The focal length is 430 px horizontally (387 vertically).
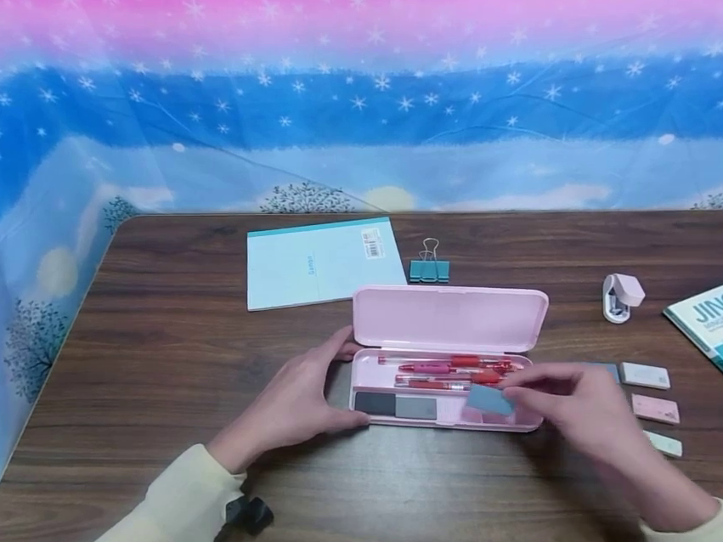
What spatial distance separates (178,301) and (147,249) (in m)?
0.115

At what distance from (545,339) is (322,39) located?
0.453 m

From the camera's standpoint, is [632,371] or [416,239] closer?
[632,371]

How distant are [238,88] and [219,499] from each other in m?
0.470

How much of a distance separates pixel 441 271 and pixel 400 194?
0.144m

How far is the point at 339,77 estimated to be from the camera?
1.599 feet

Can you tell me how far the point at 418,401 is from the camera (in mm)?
459

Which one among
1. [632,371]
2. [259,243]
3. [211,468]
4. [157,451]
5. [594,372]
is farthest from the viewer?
[259,243]

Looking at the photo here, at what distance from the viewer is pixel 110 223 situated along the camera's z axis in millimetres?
687

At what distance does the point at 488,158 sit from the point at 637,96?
0.179 meters

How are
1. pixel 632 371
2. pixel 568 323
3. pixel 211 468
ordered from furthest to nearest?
pixel 568 323, pixel 632 371, pixel 211 468

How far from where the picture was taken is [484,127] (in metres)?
0.543

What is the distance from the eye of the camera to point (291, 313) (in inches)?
21.20

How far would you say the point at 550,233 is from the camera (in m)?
0.626

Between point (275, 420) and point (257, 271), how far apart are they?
260 mm

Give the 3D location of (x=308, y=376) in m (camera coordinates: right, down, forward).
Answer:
(-0.050, 0.110, 0.392)

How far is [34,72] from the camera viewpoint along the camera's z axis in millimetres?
513

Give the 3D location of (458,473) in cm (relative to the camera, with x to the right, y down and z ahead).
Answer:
(9.8, 22.7, 42.4)

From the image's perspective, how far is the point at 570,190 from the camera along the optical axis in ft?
2.067

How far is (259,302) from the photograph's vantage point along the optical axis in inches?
21.21

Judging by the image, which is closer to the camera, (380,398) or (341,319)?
(380,398)

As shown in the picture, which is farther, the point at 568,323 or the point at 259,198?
the point at 259,198

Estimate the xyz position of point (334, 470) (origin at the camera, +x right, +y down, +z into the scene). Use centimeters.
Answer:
(-2.8, 22.7, 42.5)
